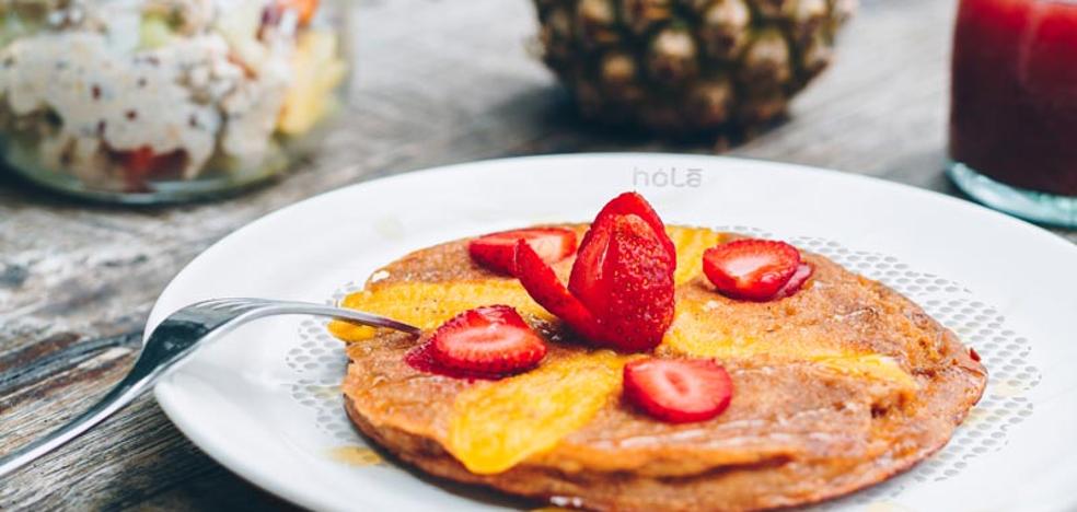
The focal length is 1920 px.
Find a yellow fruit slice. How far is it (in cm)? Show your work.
Pixel: (772, 347)
Edge pixels: (671, 327), (914, 380)
Size in pixels = sqrt((914 - 671)^2 + (380 - 327)^2) = 249 px
Actual size: about 6.3 cm
Distance from the camera = focal length * actual size / size in pixels = 1920 * 6.3 / 249 = 48.6 cm
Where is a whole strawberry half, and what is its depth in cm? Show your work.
Pixel: (612, 279)
Edge pixels: (553, 313), (672, 243)
Size in pixels = sqrt((672 - 553)^2 + (313 - 243)^2) = 138 px
Actual size: about 3.5 cm
Distance from the camera = focal length * actual size / size in pixels = 1920 * 3.5 / 138 = 48.7 cm
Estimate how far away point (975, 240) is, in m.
0.569
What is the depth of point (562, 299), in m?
0.483
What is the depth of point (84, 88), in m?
0.639
